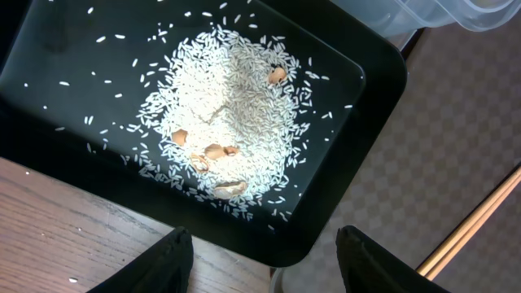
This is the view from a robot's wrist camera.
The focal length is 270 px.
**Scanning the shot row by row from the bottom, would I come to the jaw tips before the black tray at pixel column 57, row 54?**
yes

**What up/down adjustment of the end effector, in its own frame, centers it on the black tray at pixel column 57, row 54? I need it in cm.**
up by 5

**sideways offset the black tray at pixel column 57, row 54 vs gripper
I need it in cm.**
left by 15

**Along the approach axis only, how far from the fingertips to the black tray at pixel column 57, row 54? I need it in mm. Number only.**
128

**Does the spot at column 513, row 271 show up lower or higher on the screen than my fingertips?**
lower

